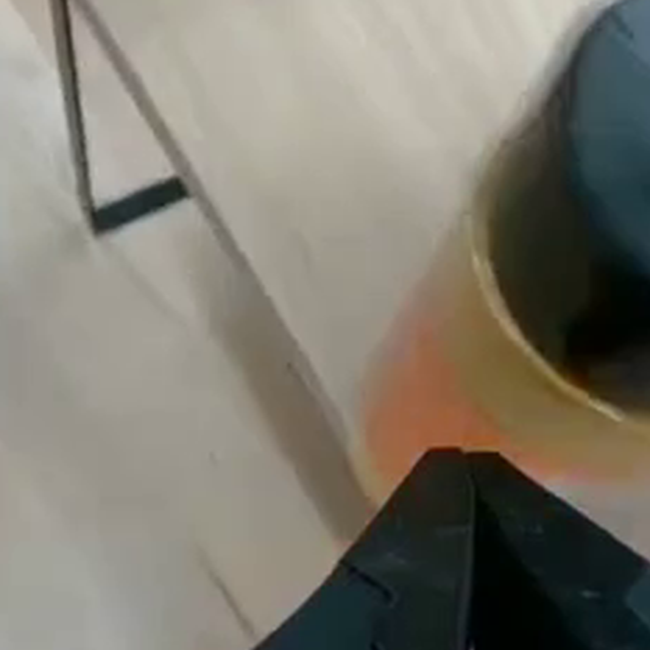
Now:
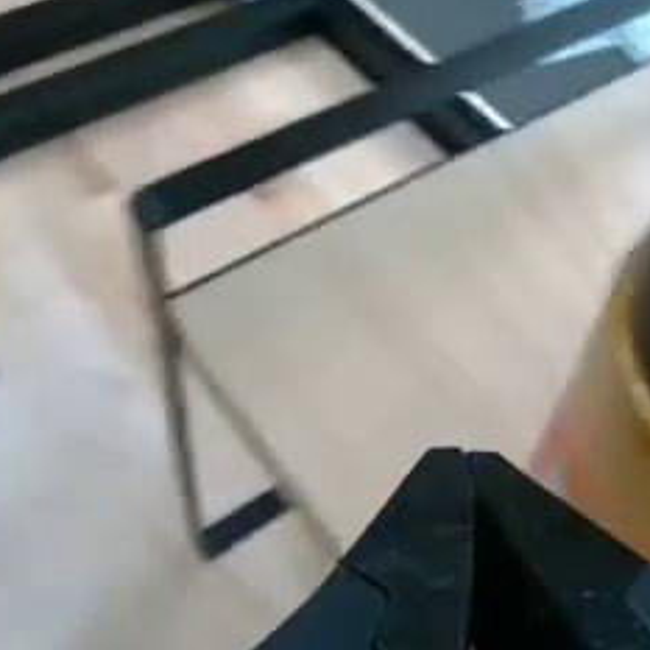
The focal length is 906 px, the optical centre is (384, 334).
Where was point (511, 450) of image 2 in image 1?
[359, 121]
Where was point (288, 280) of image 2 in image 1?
out of view
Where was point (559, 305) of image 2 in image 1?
[428, 7]
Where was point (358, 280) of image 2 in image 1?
out of view
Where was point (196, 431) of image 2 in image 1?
[102, 122]
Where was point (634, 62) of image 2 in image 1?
out of view
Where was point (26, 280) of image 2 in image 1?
out of view
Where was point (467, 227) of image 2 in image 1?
out of view
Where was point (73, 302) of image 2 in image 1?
out of view
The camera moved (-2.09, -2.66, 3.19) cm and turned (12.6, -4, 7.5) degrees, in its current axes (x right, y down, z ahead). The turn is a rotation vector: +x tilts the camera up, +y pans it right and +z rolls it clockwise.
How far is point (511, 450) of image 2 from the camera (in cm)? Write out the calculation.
Match in image 1: (359, 121)
Lens distortion: small
With the camera's turn undone = (359, 121) rotated by (-12.6, 4, -7.5) degrees = (408, 324)
Disparity in y = 324 − 450 = -126 px
Pixels from centre = 324 − 334 = -10 px
Depth = (focal length × move down − pixels from centre × move ahead) / disparity = (906 × (-2.66) − (-10) × 3.19) / (-126) = (-2409.96 − (-31.9)) / (-126) = -2378.06 / (-126) = 18.9 cm
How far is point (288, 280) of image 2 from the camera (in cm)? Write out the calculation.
Match in image 1: out of view, so can't triangulate
Depth ≈ 20.9 cm
